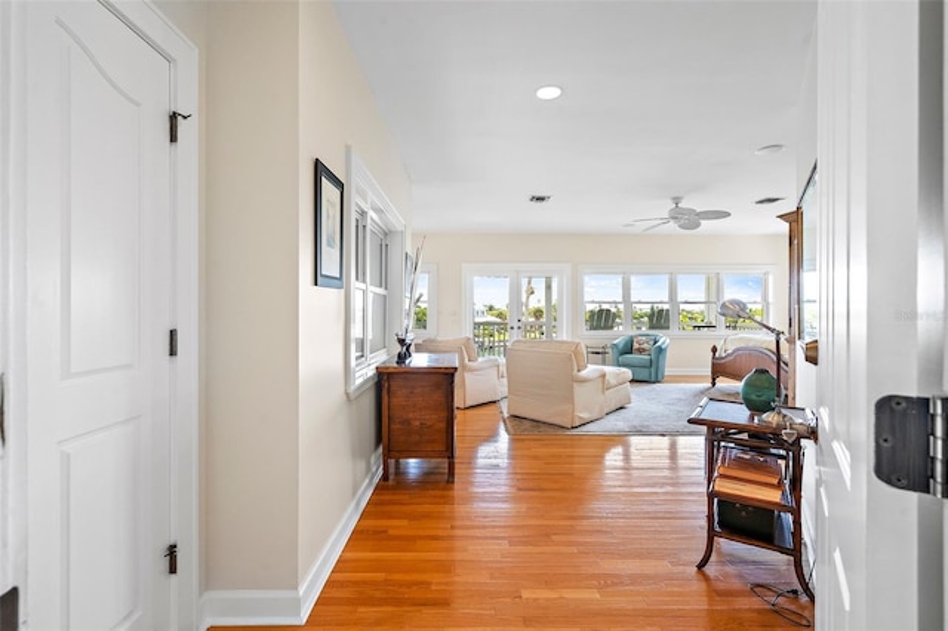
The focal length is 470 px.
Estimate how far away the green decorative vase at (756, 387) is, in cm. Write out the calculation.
Endpoints: (760, 367), (760, 413)
True span ≈ 20.7 cm
Apparent span = 413 − 367 = 46 px
Distance = focal length × true span / apparent span = 470 × 20.7 / 46 = 211.5 cm
